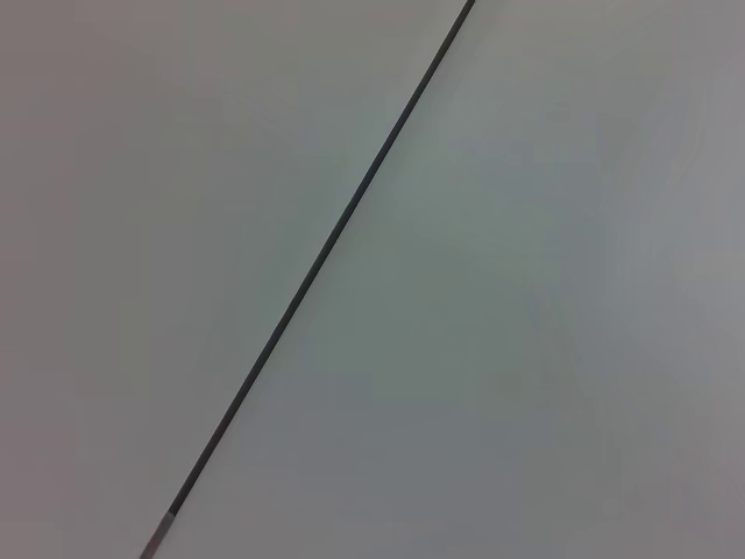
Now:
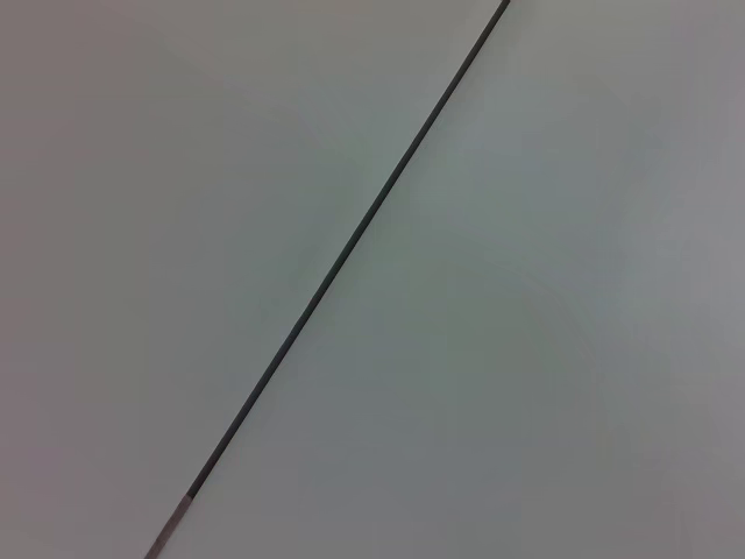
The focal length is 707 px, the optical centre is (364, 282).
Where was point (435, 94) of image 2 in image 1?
[407, 92]
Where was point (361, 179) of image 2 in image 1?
[336, 180]
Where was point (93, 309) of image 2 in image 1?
[66, 323]
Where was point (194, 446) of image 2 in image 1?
[176, 459]
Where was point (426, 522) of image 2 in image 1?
[417, 525]
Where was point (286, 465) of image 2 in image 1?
[272, 473]
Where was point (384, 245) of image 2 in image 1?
[362, 245]
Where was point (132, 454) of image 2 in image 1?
[111, 470]
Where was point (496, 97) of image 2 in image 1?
[468, 93]
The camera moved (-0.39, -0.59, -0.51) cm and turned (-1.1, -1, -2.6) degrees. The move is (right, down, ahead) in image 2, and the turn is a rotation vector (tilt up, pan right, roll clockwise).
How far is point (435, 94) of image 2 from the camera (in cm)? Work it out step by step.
In image 1: (407, 92)
Lens distortion: small
Corrected for the turn = (407, 92) rotated by (1.1, 1, 2.6) degrees = (429, 80)
Parallax in y = 80 - 94 = -14 px
Pixels from centre = 80 - 282 = -202 px
Depth = (focal length · move down - pixels from centre · move ahead) / parallax = (707 · (-0.59) - (-202) · (-0.51)) / (-14) = (-417.13 - 103.02) / (-14) = -520.15 / (-14) = 37.2 cm
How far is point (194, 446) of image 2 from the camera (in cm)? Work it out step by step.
In image 1: (176, 459)
Lens distortion: small
Corrected for the turn = (176, 459) rotated by (1.1, 1, 2.6) degrees = (183, 436)
Parallax in x = 183 - 194 = -11 px
Pixels from centre = 183 - 364 = -181 px
Depth = (focal length · move right - pixels from centre · move ahead) / parallax = (707 · (-0.39) - (-181) · (-0.51)) / (-11) = (-275.73 - 92.31) / (-11) = -368.04 / (-11) = 33.5 cm
